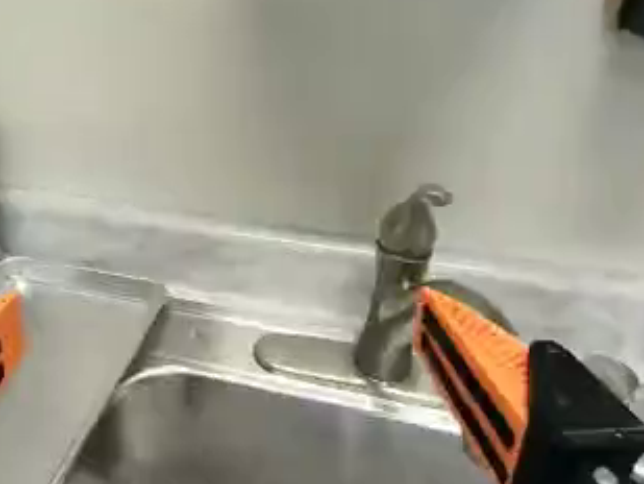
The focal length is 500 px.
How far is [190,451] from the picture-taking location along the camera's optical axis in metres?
0.563

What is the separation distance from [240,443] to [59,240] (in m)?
0.335

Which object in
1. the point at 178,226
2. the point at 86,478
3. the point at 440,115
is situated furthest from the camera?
the point at 178,226

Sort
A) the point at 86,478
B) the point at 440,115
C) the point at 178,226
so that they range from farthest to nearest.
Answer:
the point at 178,226
the point at 440,115
the point at 86,478

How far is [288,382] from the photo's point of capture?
0.532 m

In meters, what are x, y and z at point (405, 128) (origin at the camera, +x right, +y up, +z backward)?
(0.081, 0.115, -0.519)

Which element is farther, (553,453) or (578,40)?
(578,40)

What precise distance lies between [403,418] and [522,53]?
0.356 meters

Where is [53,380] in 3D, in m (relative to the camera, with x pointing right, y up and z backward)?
(-0.277, -0.146, -0.486)

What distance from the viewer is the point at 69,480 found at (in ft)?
1.352

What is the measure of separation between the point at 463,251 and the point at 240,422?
30.4 centimetres

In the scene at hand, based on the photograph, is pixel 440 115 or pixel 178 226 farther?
pixel 178 226

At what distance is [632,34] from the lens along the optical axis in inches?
18.15

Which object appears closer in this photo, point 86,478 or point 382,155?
point 86,478

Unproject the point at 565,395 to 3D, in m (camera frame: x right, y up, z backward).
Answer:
(0.056, -0.035, -0.136)

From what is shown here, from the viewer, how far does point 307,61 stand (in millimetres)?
487

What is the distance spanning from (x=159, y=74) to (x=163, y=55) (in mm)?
22

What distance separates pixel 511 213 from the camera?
56.6 cm

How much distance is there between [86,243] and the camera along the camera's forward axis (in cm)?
60.1

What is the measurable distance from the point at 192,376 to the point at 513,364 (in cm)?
43.2

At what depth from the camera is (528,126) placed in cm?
51.3

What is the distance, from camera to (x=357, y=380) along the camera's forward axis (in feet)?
1.751

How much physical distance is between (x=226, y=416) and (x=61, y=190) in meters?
0.344
